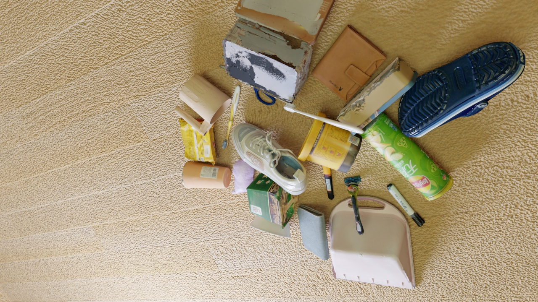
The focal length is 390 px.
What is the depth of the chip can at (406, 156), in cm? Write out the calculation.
Edges: (370, 122), (444, 193)
Real size across the view ~ 22.3 cm
Apparent size = sqrt((444 - 370)**2 + (193 - 122)**2) = 103 px
Depth = focal length * real size / apparent size = 390 * 22.3 / 103 = 84.4 cm
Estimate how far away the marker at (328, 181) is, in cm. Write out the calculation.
Edges: (326, 166), (331, 199)
Real size across the view ~ 8.4 cm
Apparent size = sqrt((331 - 326)**2 + (199 - 166)**2) = 33 px
Depth = focal length * real size / apparent size = 390 * 8.4 / 33 = 99.3 cm
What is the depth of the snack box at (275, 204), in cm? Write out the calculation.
Edges: (247, 186), (292, 215)
Real size across the view ~ 14.0 cm
Apparent size = sqrt((292 - 247)**2 + (215 - 186)**2) = 54 px
Depth = focal length * real size / apparent size = 390 * 14.0 / 54 = 101.1 cm
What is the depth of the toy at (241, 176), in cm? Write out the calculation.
Edges: (241, 159), (240, 193)
Real size across the view ~ 9.3 cm
Apparent size = sqrt((241 - 240)**2 + (193 - 159)**2) = 34 px
Depth = focal length * real size / apparent size = 390 * 9.3 / 34 = 106.7 cm
